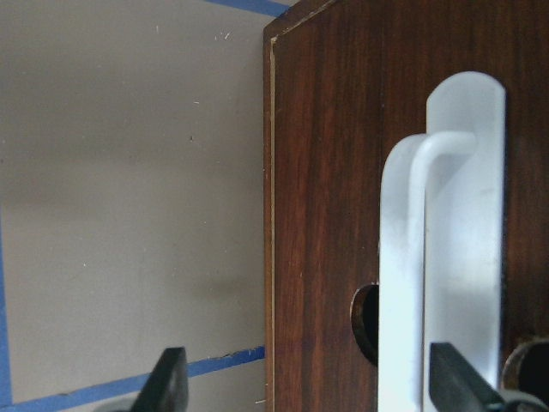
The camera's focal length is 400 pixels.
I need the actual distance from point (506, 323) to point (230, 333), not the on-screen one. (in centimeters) Around 19.0 cm.
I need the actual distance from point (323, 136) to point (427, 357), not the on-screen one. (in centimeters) Around 12.3 cm.
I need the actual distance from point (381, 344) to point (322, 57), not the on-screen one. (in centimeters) Around 15.1 cm.
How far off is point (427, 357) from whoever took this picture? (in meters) It's 0.147 m away.
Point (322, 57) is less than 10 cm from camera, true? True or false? False.
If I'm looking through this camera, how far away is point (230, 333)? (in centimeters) 27.8 cm.
